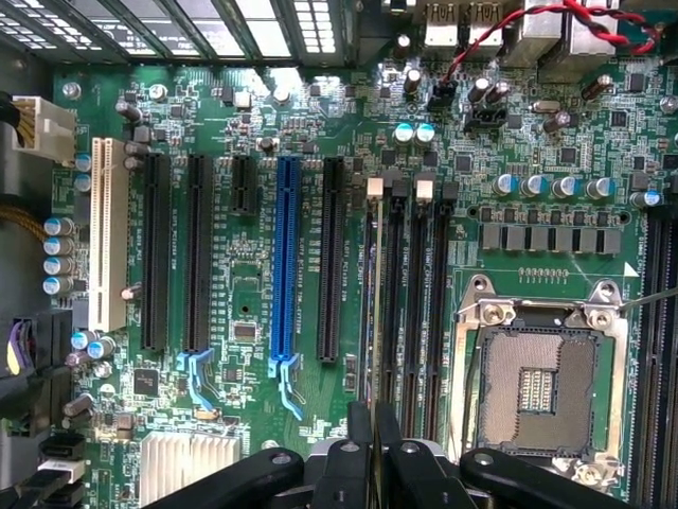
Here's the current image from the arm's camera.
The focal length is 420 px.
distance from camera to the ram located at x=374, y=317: 7.1in
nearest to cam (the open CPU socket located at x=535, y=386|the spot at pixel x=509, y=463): the spot at pixel x=509, y=463
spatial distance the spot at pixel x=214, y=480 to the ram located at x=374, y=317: 4.2in
